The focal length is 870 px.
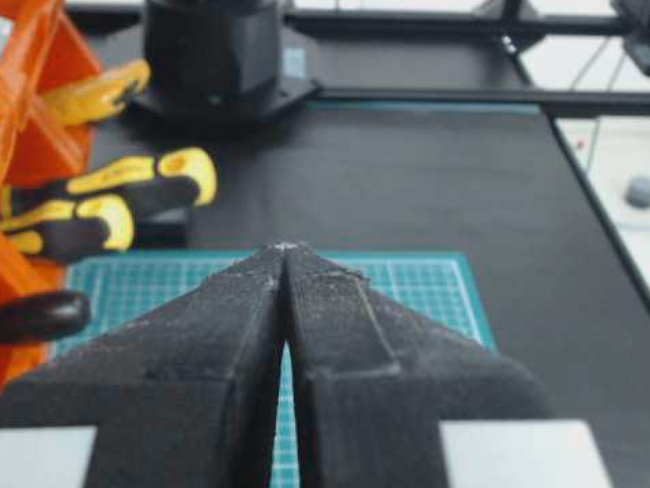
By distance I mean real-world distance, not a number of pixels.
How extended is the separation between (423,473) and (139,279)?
1.754 ft

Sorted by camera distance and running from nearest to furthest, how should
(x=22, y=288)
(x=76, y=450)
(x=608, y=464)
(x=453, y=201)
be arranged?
(x=76, y=450)
(x=22, y=288)
(x=608, y=464)
(x=453, y=201)

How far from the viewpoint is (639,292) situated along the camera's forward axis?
0.625 meters

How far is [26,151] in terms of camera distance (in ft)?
1.344

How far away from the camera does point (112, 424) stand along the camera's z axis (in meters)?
0.070

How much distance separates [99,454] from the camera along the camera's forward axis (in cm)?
6.7

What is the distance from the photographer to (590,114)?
0.819 meters

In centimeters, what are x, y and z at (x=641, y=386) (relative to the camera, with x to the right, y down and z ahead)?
(19.9, 9.0, 55.0)

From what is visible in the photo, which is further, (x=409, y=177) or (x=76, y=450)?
(x=409, y=177)

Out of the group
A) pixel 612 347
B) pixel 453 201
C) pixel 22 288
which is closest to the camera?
pixel 22 288

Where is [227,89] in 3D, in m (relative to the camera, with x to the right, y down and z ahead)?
(-0.083, -0.133, 0.739)

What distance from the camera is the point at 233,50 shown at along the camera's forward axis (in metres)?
0.720

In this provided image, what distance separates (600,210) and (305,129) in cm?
25.3

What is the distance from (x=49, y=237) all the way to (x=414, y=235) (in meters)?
0.342

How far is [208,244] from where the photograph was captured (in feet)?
2.032

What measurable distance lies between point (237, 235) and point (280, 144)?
0.421 feet

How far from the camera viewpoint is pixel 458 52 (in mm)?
892

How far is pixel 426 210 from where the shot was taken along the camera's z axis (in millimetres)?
674

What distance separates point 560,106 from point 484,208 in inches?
7.45

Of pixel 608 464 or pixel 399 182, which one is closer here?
pixel 608 464

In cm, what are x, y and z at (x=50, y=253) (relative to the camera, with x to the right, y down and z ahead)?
(-11.5, 0.4, 36.0)

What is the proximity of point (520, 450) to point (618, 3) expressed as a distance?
3.282ft

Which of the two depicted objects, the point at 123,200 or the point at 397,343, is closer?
the point at 397,343
